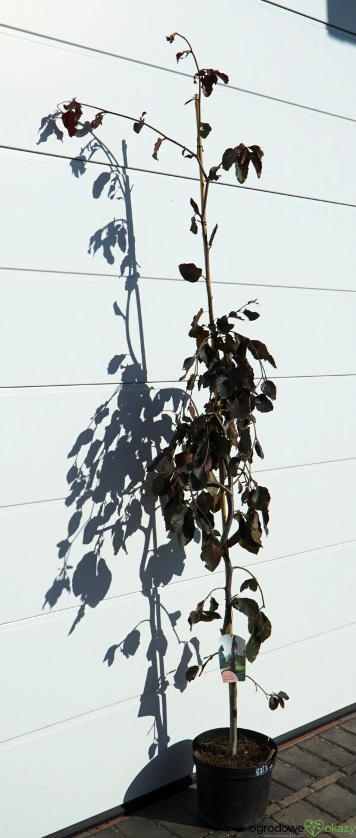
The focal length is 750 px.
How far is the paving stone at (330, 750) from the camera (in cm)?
268.2
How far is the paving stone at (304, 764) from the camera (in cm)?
259.6
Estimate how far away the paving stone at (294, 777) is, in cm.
249.0
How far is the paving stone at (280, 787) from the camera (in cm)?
240.2
